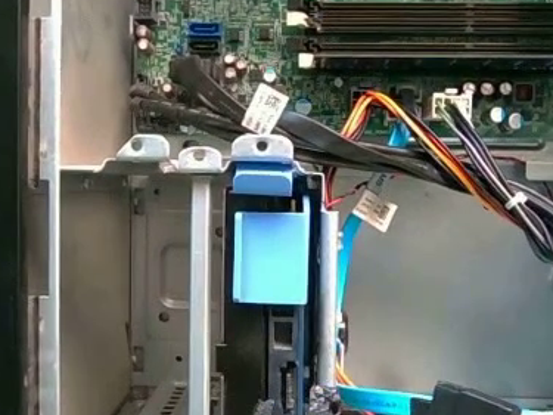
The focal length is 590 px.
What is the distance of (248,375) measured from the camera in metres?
0.17

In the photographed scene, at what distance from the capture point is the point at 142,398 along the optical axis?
0.30 metres

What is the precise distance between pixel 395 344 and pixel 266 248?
0.19 metres

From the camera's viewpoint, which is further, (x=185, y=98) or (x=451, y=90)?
(x=185, y=98)

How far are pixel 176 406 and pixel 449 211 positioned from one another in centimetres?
17.5

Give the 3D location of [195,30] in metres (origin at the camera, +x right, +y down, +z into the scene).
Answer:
(-0.042, -0.090, 0.295)

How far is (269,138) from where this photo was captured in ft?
0.54

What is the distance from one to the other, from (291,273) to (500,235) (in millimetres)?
195

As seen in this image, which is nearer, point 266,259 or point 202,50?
point 266,259

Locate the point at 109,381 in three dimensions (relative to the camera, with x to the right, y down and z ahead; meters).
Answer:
(-0.079, 0.082, 0.274)

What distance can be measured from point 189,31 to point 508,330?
235 millimetres

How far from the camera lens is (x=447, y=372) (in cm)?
32.7

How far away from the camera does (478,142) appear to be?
0.833ft

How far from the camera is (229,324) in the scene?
17.1 cm

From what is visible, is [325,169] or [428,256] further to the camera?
[428,256]

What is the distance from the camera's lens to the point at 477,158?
251 mm

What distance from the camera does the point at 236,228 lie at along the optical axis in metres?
0.17
